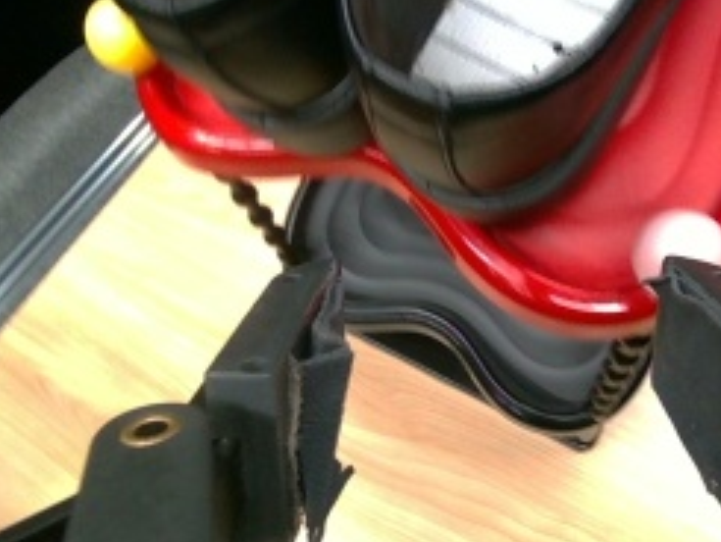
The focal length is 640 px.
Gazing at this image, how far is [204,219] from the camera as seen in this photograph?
0.66m

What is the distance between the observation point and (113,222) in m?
0.69

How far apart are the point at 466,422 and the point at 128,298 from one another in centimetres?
34.7

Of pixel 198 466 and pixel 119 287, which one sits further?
pixel 119 287

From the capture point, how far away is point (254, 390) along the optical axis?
0.07 m

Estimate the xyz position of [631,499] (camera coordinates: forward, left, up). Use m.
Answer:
(0.467, -0.207, -0.175)

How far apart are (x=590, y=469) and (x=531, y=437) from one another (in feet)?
0.17

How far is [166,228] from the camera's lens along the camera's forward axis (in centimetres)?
66.9

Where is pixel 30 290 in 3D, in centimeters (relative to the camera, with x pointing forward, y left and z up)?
(68.5, 32.4, -1.8)

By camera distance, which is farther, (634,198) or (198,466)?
(634,198)

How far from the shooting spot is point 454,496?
500mm

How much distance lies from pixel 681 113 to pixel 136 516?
175 millimetres

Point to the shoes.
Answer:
(475, 39)

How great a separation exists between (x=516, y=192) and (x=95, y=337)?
55.4cm

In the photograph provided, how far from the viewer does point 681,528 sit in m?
0.45

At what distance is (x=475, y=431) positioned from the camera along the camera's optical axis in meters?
0.52

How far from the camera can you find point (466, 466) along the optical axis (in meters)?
0.51

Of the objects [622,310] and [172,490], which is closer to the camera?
[172,490]
